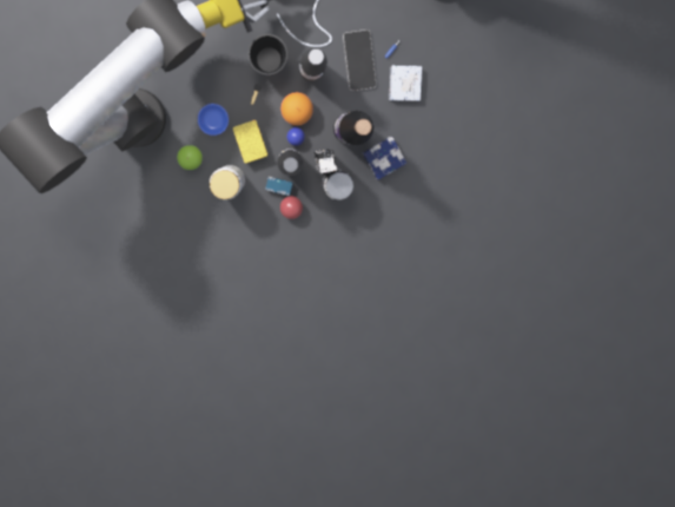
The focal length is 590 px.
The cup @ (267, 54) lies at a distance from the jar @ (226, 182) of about 1.1 feet.
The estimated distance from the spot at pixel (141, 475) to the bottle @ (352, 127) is 3.6 feet.
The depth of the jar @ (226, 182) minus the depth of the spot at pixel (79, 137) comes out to 0.9 feet.
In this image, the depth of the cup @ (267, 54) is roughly 4.7 feet.
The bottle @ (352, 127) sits 4.1 feet from the camera.
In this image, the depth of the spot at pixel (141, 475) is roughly 5.3 feet.
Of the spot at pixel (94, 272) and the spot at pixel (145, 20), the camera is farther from the spot at pixel (94, 272).
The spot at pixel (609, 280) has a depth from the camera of 5.3 feet.
